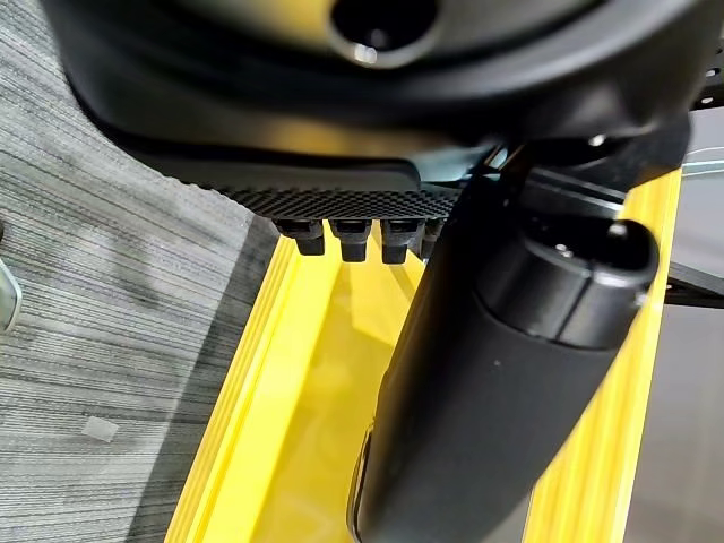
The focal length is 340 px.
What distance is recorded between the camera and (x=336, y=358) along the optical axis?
52.5cm

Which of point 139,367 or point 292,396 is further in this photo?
point 139,367

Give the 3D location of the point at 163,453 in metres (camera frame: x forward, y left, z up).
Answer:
(0.579, 0.370, -0.285)

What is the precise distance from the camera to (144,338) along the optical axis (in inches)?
21.19

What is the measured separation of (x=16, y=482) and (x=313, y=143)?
67.3cm

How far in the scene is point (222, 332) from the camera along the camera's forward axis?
2.090ft

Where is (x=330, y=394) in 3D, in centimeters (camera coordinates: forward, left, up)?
(52.3, 7.6, -16.7)

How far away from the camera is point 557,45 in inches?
1.45

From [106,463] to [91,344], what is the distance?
190 millimetres

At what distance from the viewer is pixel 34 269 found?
0.433 meters

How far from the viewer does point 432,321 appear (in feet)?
0.200

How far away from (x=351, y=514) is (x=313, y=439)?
0.459 m

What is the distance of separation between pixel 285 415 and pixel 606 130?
0.495m

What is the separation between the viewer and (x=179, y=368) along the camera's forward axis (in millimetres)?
584

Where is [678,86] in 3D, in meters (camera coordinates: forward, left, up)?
(0.040, -0.036, 0.024)

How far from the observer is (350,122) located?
46 mm

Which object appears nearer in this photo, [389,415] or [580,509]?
[389,415]

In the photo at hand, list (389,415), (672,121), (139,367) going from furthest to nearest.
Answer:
(139,367)
(389,415)
(672,121)

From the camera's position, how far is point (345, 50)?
0.131ft

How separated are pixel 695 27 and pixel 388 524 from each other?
0.096 m

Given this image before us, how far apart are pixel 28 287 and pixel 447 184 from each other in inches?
23.29

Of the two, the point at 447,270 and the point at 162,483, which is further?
the point at 162,483

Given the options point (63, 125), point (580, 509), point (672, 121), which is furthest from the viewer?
point (63, 125)
